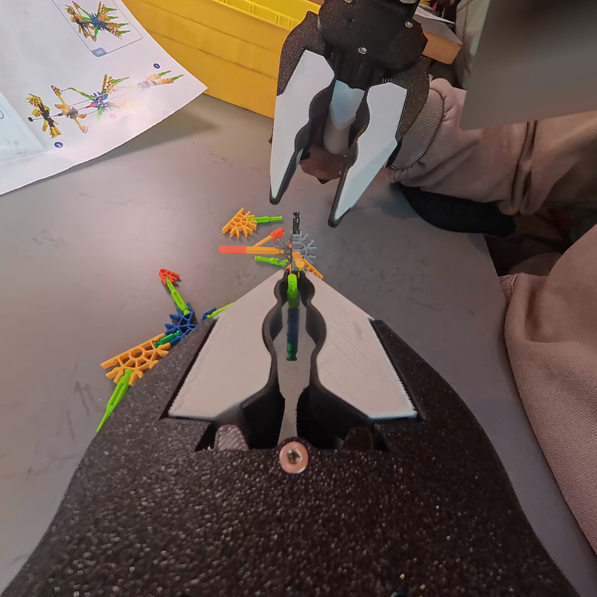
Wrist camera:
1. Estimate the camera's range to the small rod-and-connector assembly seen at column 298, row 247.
5.1 inches
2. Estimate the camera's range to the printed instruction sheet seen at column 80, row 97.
10.2 inches
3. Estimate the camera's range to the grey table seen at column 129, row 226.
8.6 inches
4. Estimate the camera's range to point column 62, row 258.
7.4 inches
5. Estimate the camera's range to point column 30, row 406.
5.5 inches
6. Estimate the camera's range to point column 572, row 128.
10.0 inches
